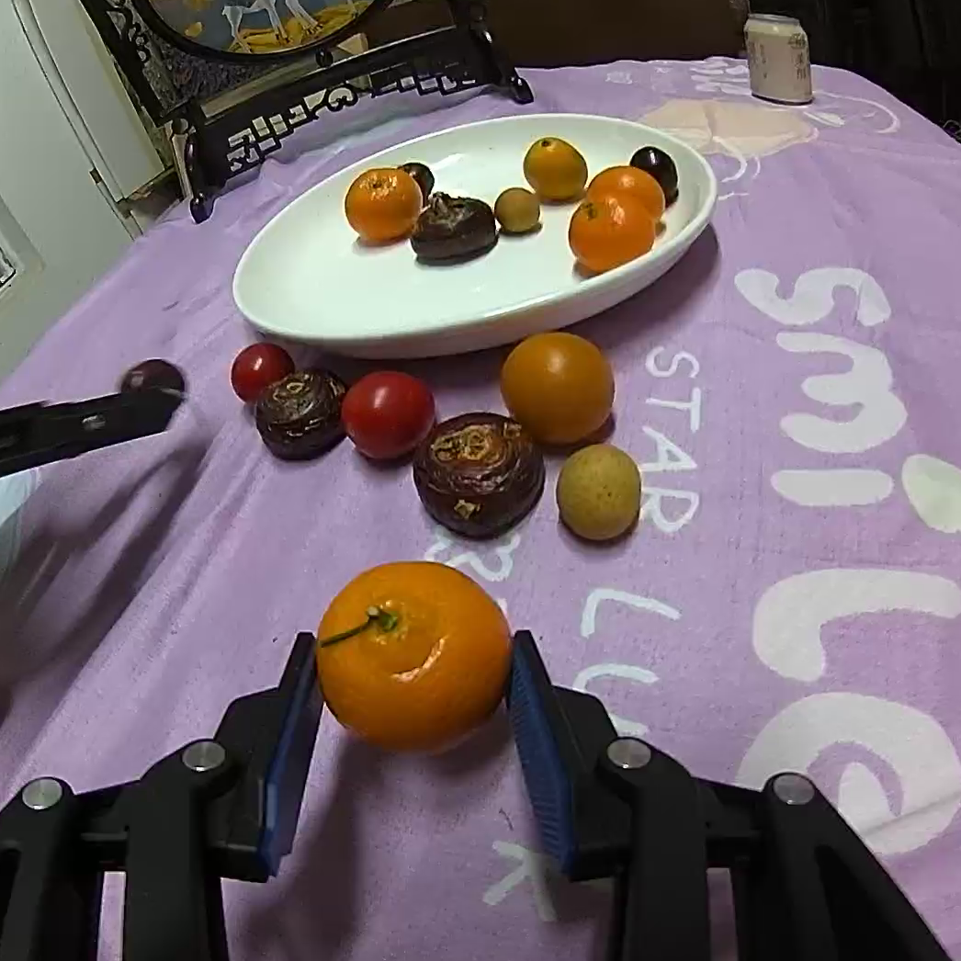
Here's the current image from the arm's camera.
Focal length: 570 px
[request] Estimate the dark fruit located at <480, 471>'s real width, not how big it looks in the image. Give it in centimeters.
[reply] ~3.7 cm
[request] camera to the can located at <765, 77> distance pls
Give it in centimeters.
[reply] ~33.3 cm
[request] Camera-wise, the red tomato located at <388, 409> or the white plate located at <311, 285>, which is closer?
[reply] The red tomato
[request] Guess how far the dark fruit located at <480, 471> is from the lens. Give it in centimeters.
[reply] ~16.1 cm
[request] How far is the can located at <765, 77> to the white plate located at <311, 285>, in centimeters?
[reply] ~46.9 cm
